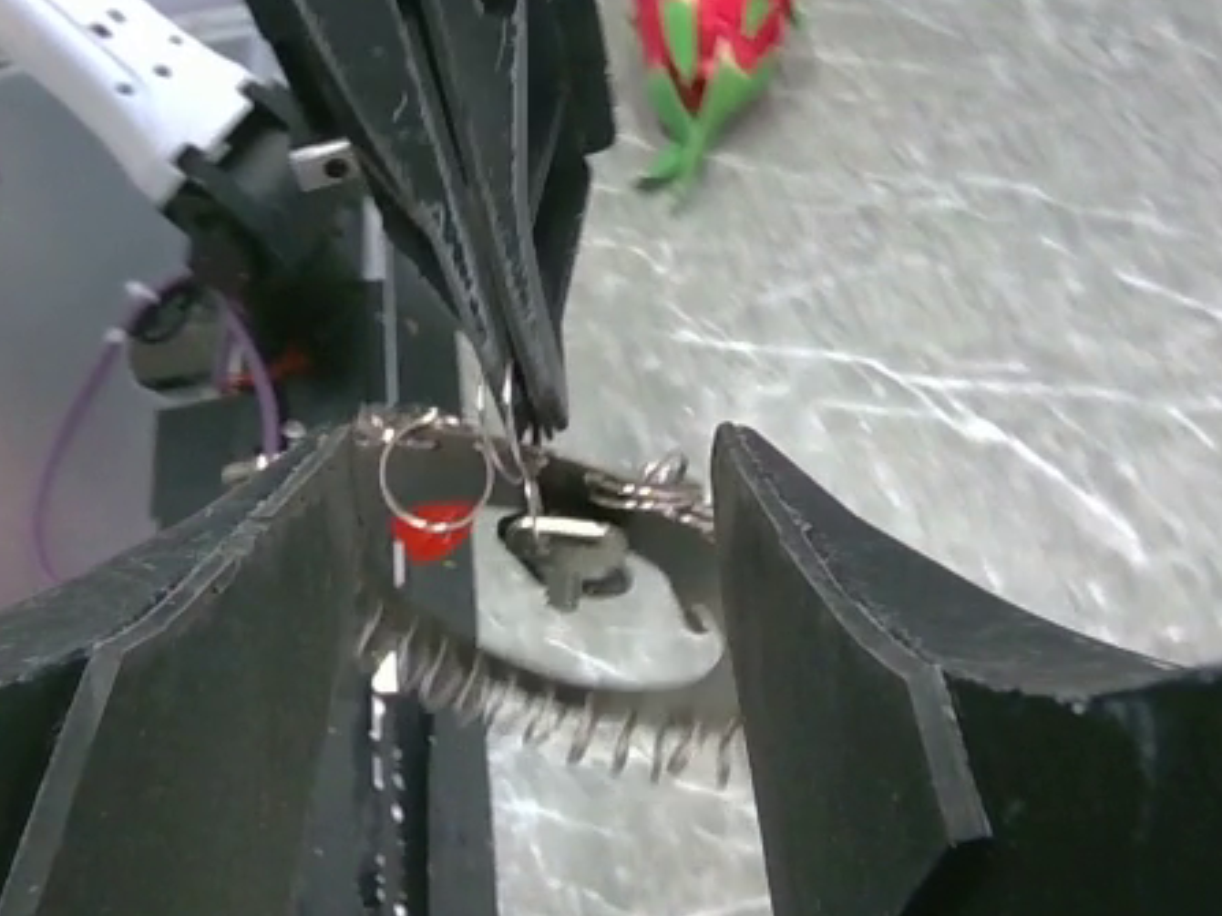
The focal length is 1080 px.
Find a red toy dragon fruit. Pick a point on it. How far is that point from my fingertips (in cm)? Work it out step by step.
Where the fingertips would meet: pixel (531, 448), depth ≈ 14.9 cm
Red toy dragon fruit: pixel (717, 4), depth ≈ 62.0 cm
Forward = object depth - fingertip depth = 62.0 - 14.9 = 47.1 cm
Right of the fingertips ≈ 9.1 cm
Down from the fingertips ≈ -19.7 cm
Distance = sqrt(forward^2 + right^2 + down^2) = sqrt(47.1^2 + 9.1^2 + (-19.7)^2) = 51.9 cm
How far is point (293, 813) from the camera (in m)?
0.113
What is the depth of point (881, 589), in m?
0.087
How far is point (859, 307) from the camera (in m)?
0.590
